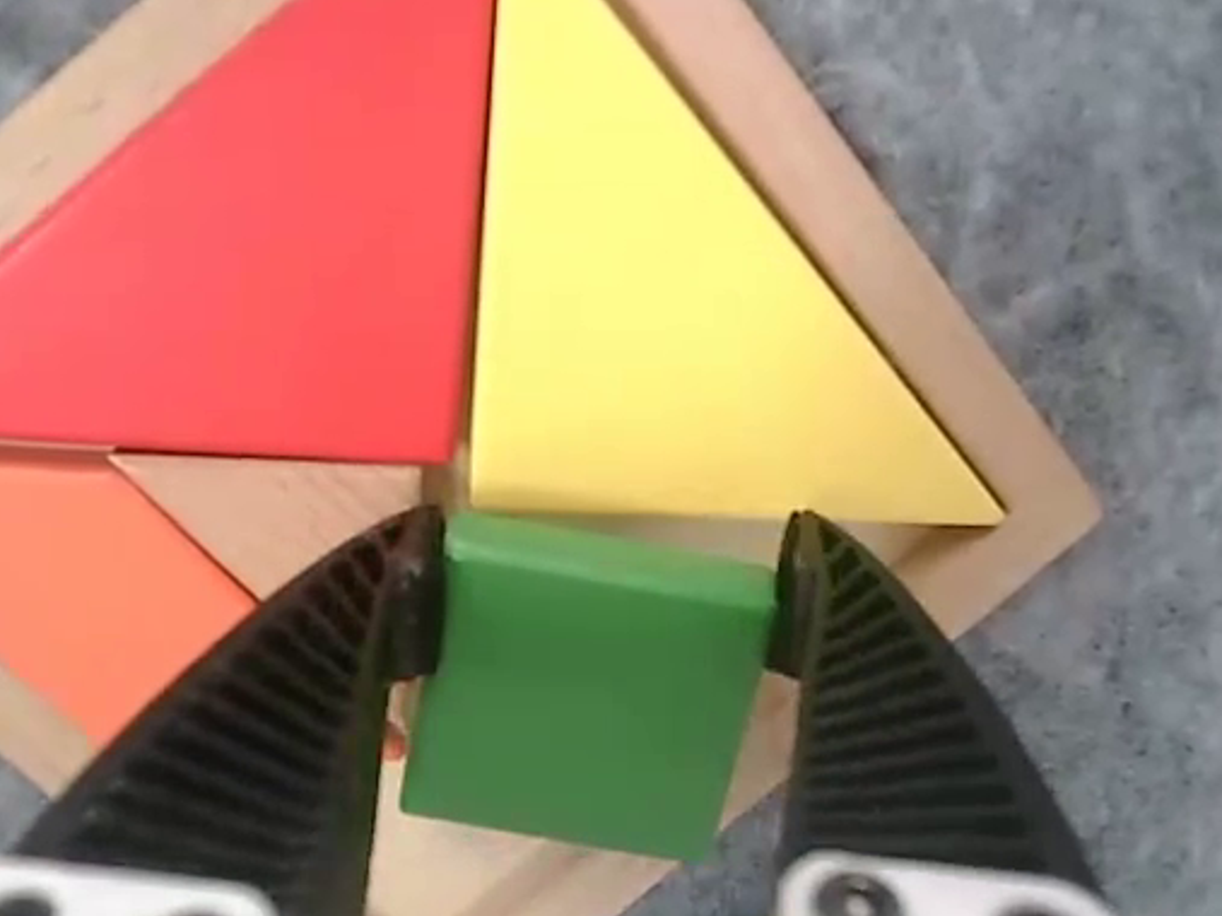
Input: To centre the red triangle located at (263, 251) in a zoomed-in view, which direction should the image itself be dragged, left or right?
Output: Right
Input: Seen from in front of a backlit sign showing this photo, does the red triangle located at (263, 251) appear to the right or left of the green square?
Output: Left
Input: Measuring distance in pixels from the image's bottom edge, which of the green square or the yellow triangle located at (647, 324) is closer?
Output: The green square
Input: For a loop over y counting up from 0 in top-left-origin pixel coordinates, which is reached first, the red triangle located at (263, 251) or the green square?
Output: The red triangle
